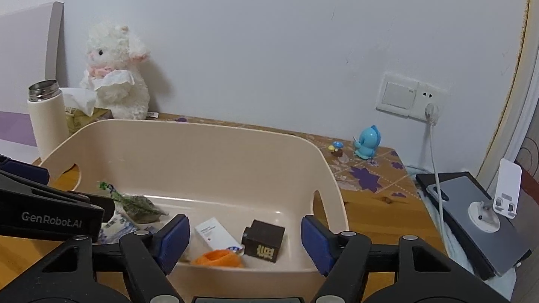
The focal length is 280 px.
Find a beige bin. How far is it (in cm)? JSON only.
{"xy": [237, 176], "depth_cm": 36.9}
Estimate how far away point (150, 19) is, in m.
0.543
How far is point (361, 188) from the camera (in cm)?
46.7
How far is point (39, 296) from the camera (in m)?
0.049
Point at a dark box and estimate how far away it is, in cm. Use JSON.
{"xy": [262, 238], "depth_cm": 30.9}
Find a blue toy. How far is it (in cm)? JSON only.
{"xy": [368, 142], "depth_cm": 53.5}
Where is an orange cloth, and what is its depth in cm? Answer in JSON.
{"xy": [218, 257], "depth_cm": 27.5}
